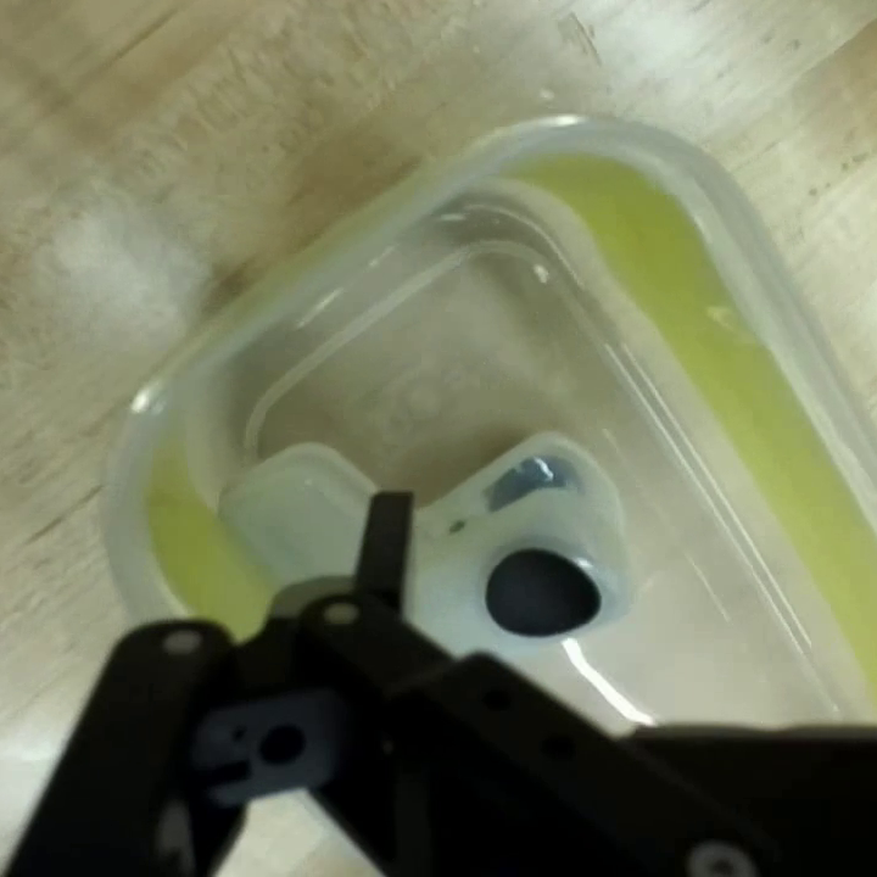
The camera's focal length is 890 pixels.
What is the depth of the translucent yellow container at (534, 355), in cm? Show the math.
True span: about 18.0 cm
Opposite edges: (137, 397), (876, 439)
Span in pixels = sqrt((876 - 137)^2 + (439 - 397)^2) = 740 px
Depth = focal length * true span / span in pixels = 890 * 18.0 / 740 = 21.6 cm
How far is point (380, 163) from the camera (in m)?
0.187
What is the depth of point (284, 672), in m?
0.111
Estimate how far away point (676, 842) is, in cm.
7.1
